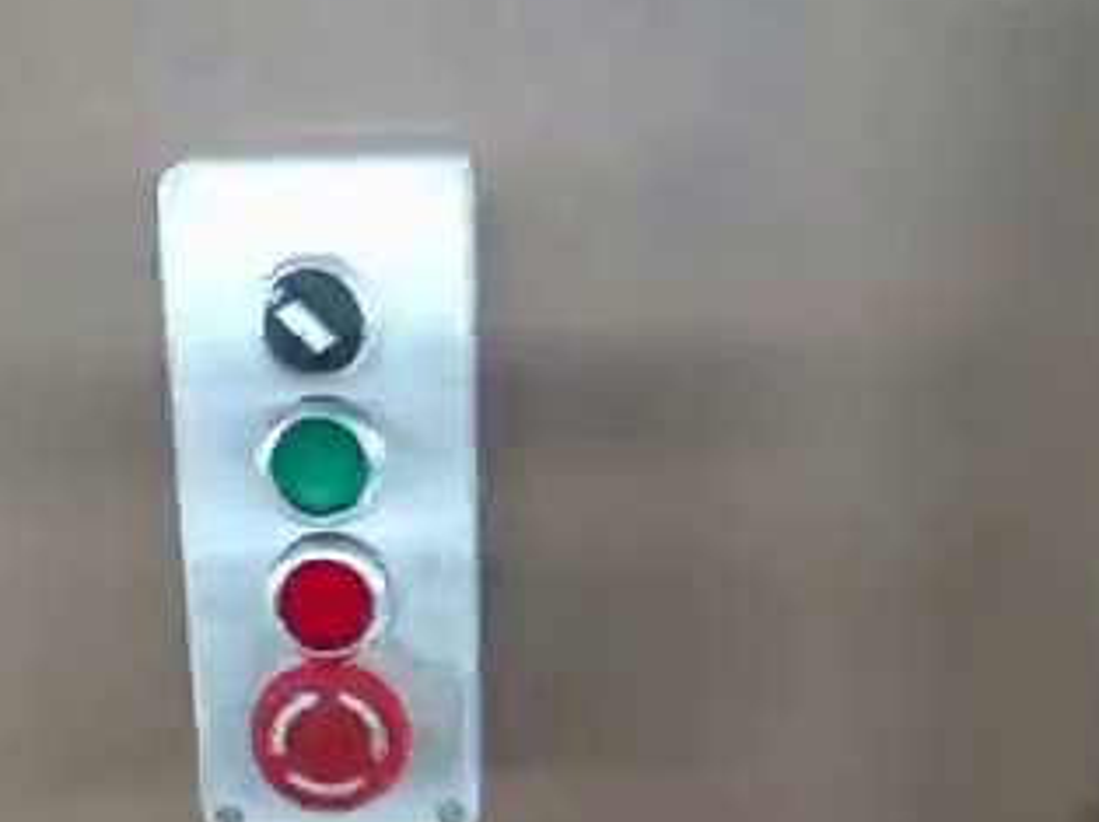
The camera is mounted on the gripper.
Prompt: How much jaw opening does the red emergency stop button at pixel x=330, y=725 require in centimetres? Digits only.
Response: 3.8

